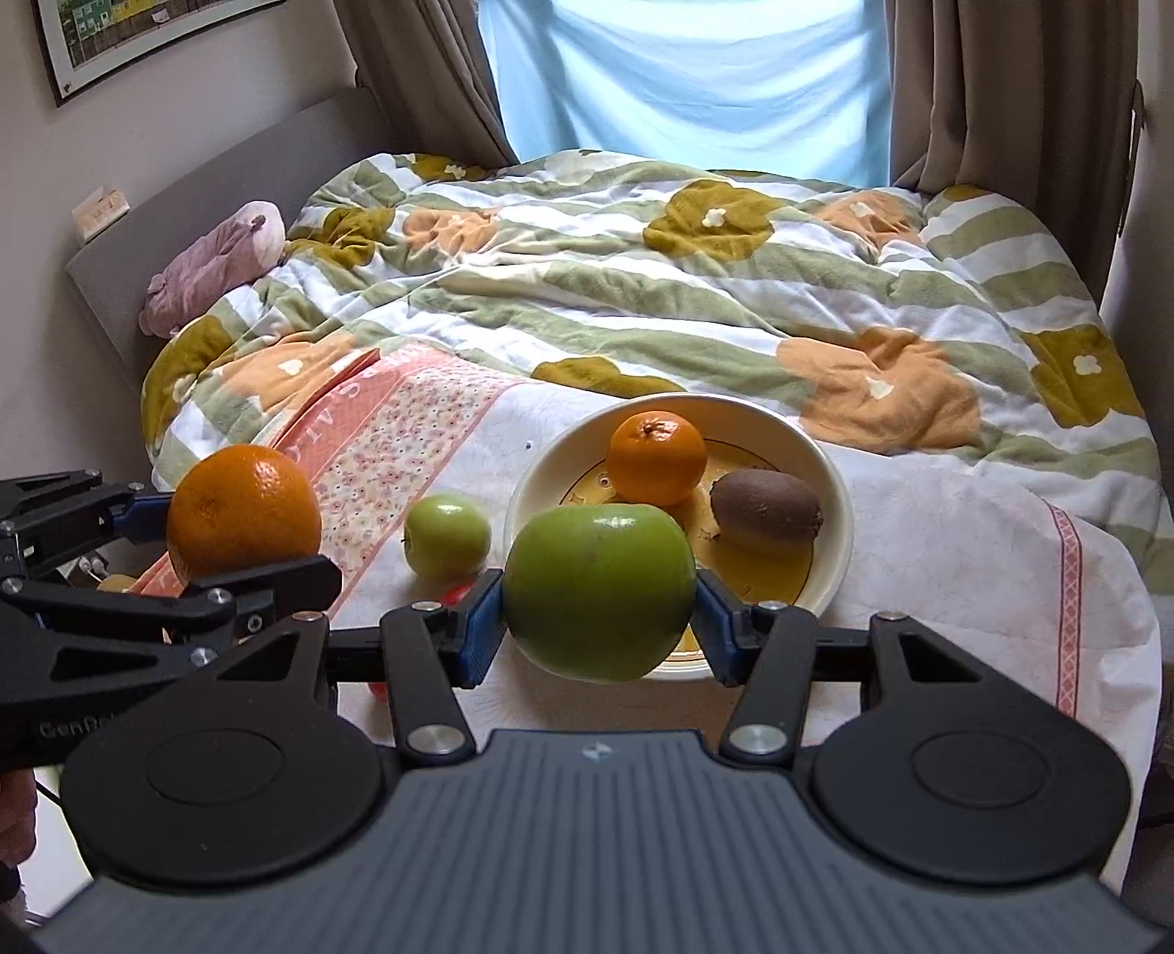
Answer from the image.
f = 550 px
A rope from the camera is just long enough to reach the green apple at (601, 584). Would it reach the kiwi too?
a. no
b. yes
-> a. no
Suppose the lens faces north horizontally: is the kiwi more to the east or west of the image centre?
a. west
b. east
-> b. east
